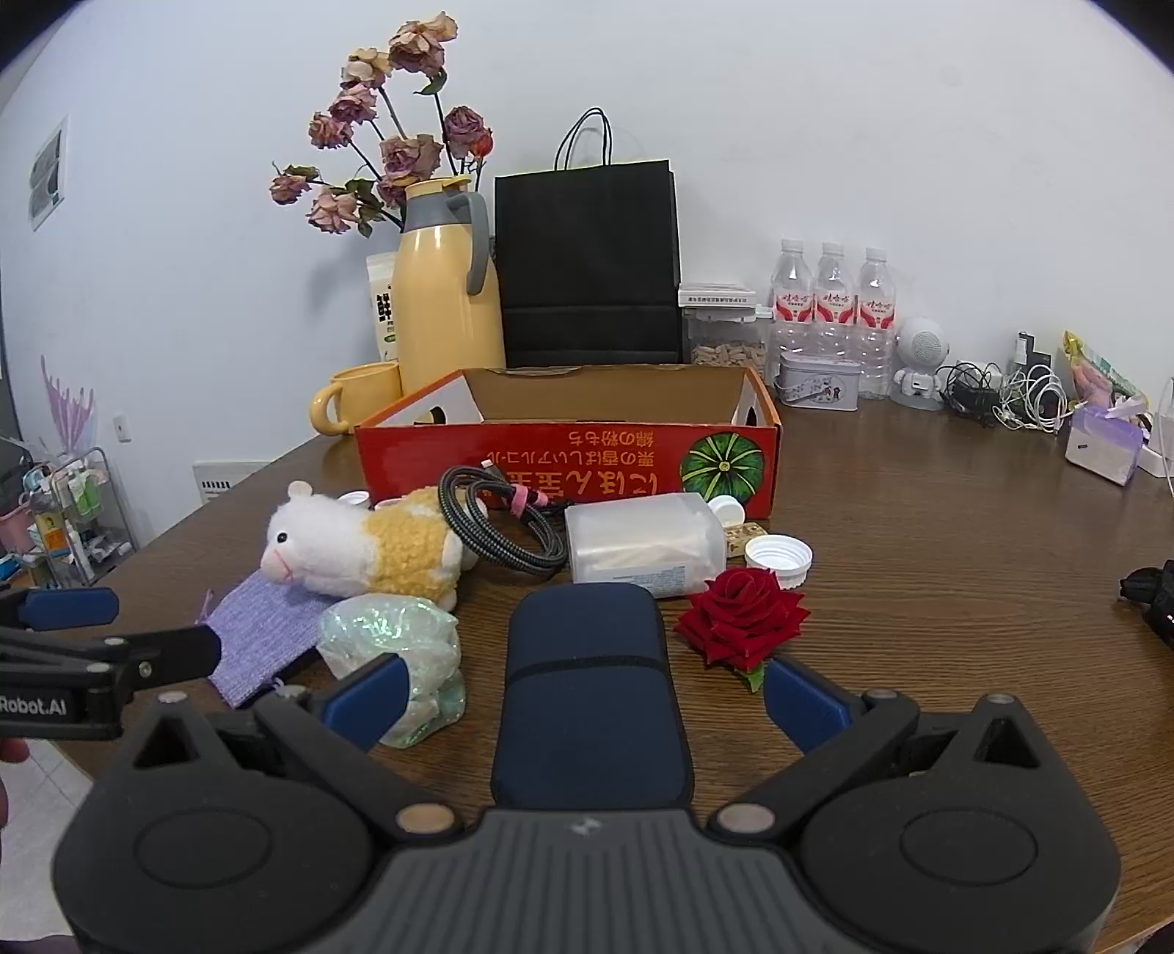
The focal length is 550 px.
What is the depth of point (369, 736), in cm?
10.9
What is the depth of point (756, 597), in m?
0.239
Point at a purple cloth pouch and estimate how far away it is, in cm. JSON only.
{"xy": [266, 624], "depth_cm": 27.0}
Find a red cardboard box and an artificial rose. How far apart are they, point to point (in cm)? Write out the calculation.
Red cardboard box: at (601, 432), depth ≈ 36.7 cm
Artificial rose: at (743, 617), depth ≈ 23.8 cm
Offset in the image plane ≈ 12.2 cm
Depth offset = 36.7 − 23.8 = 12.9 cm
Total distance = √(offset in the image plane² + depth offset²) = √(12.2² + 12.9²) = 17.8 cm
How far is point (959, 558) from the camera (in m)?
0.315
